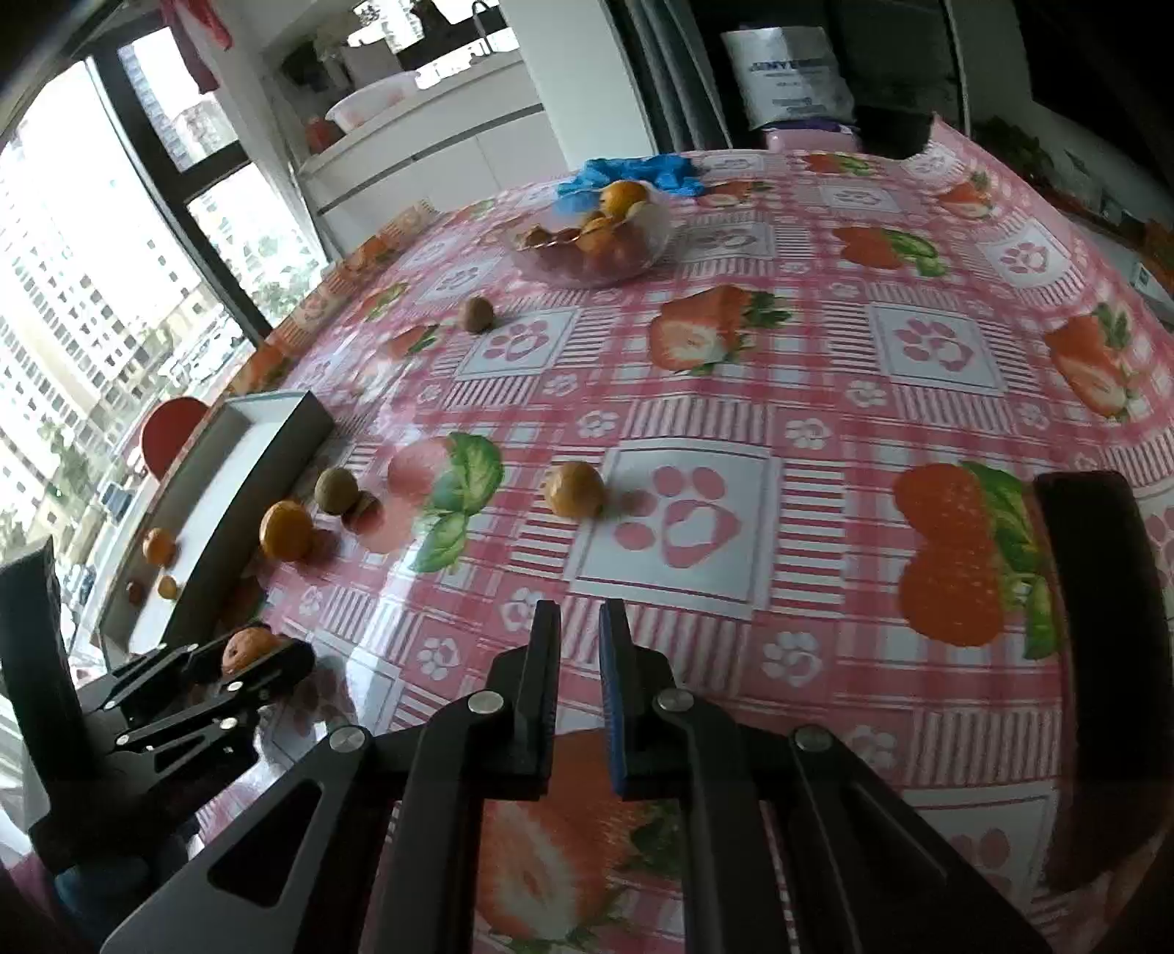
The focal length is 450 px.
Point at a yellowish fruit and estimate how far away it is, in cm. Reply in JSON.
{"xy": [577, 494], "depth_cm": 17.7}
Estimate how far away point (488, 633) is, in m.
0.17
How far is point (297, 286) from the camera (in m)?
1.64
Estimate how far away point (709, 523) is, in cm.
16.4
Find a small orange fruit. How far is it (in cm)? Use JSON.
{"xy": [287, 528], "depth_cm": 21.6}
